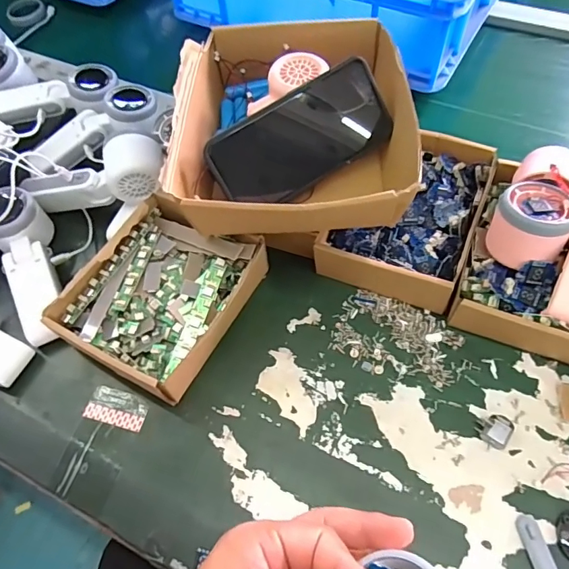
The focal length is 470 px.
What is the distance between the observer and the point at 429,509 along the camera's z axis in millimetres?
352

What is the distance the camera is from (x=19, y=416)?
16.26 inches

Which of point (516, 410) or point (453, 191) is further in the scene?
point (453, 191)

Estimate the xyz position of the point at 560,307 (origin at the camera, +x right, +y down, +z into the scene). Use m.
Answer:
(0.217, 0.018, 0.363)

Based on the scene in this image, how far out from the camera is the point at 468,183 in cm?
45.1

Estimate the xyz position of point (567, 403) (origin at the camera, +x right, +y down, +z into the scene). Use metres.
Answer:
(0.233, 0.098, 0.380)

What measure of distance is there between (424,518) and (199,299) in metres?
0.253

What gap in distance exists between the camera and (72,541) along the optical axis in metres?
1.082

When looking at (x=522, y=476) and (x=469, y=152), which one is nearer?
(x=522, y=476)

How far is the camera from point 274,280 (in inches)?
18.32

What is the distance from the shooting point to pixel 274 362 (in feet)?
1.383

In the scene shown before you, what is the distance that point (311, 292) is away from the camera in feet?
1.500

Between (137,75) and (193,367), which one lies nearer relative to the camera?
(193,367)

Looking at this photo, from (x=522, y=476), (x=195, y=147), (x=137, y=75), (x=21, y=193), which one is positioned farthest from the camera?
(x=137, y=75)

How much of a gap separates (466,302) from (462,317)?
4.6 cm

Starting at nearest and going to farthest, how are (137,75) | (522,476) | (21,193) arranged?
(522,476) → (21,193) → (137,75)

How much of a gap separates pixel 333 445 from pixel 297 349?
0.296 feet

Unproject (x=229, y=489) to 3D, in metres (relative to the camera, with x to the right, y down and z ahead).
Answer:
(-0.044, 0.163, 0.369)

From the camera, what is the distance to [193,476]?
376 mm

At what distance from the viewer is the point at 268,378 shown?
0.415 metres

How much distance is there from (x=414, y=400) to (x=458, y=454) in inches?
2.09

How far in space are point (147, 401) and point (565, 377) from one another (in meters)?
0.363

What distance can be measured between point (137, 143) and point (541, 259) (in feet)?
1.231
